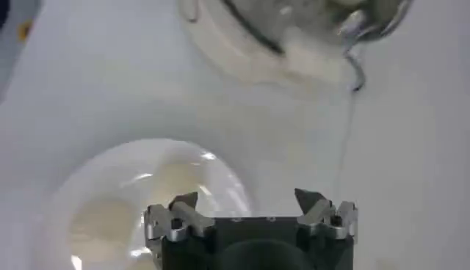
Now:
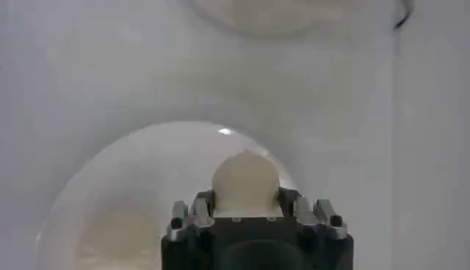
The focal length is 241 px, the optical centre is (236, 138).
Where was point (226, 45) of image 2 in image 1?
[217, 85]
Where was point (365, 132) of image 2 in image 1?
[314, 170]
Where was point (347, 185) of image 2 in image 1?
[292, 211]
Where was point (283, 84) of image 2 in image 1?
[256, 123]
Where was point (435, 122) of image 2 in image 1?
[370, 171]
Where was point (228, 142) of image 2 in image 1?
[205, 163]
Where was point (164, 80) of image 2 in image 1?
[163, 104]
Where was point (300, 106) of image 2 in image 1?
[267, 142]
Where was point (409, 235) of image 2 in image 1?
hidden
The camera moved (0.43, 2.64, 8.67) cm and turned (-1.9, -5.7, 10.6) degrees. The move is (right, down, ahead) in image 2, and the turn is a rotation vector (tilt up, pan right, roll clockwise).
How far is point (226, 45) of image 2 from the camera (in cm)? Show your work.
Same point in image 1: (217, 85)
Lens distortion: small
Without the rotation = (217, 85) rotated by (1.9, 5.7, -10.6) degrees = (231, 79)
Shift in y = 79 - 45 = 34 px
Pixels from centre = 79 - 138 = -59 px
Depth = (focal length * move down - pixels from centre * move ahead) / shift = (241 * 2.64 - (-59) * 8.67) / 34 = (636.24 - (-511.53)) / 34 = 1147.77 / 34 = 33.8 cm
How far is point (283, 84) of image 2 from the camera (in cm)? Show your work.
Same point in image 1: (256, 123)
Lens distortion: small
Without the rotation = (256, 123) rotated by (1.9, 5.7, -10.6) degrees = (276, 109)
Shift in y = 109 - 84 = 25 px
Pixels from centre = 109 - 138 = -29 px
Depth = (focal length * move down - pixels from centre * move ahead) / shift = (241 * 2.64 - (-29) * 8.67) / 25 = (636.24 - (-251.43)) / 25 = 887.67 / 25 = 35.5 cm
